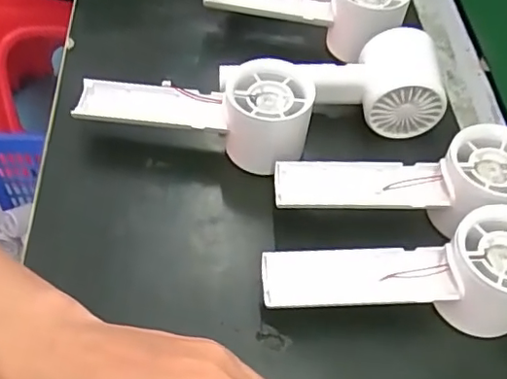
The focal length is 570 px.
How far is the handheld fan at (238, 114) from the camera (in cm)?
39.3
